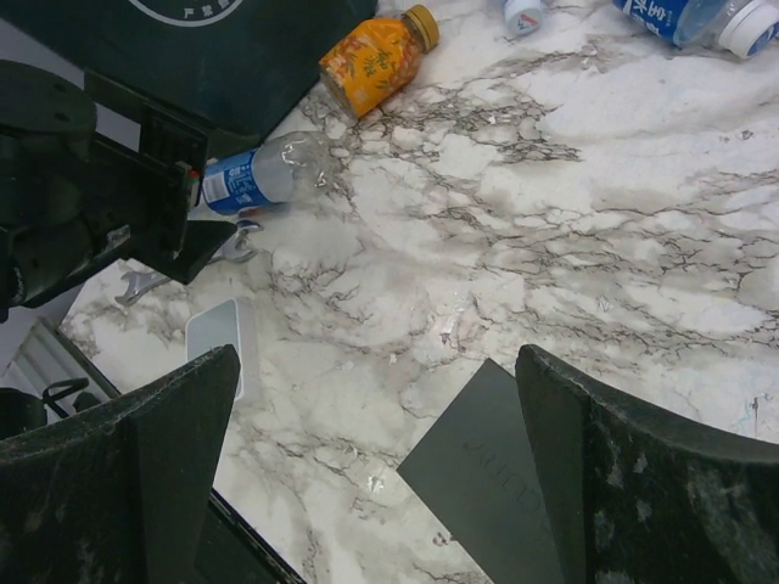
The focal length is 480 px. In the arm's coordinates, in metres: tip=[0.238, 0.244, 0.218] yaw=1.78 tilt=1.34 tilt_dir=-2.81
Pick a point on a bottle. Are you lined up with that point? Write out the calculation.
Bottle: at (377, 60)
Where the gripper would land, going straight down: (517, 436)
Error right in the image ≈ -0.079 m
Error up in the image ≈ 0.342 m
Image right, in the arm's axes = (cos(yaw), sin(yaw)) = (cos(1.78), sin(1.78)) = (-0.208, 0.978)
Image up, in the arm's axes = (-sin(yaw), cos(yaw)) = (-0.978, -0.208)
Move = error right × image right + error up × image up = -0.079 × (-0.208, 0.978) + 0.342 × (-0.978, -0.208) = (-0.318, -0.148) m
Target = tip + move = (0.238, 0.244) + (-0.318, -0.148) = (-0.080, 0.096) m
Length of the move = √((-0.318)² + (-0.148)²) = 0.351 m
Lined up (within 0.02 m)? 0.351 ≥ 0.02, so no
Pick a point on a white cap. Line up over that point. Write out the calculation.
White cap: at (752, 27)
Where the gripper would land, going straight down: (517, 436)
Error right in the image ≈ 0.187 m
Error up in the image ≈ 0.239 m
Image right, in the arm's axes = (cos(yaw), sin(yaw)) = (cos(1.78), sin(1.78)) = (-0.208, 0.978)
Image up, in the arm's axes = (-sin(yaw), cos(yaw)) = (-0.978, -0.208)
Move = error right × image right + error up × image up = 0.187 × (-0.208, 0.978) + 0.239 × (-0.978, -0.208) = (-0.273, 0.133) m
Target = tip + move = (0.238, 0.244) + (-0.273, 0.133) = (-0.035, 0.377) m
Length of the move = √((-0.273)² + 0.133²) = 0.304 m
Lined up already (within 0.02 m)? 0.304 ≥ 0.02, so no
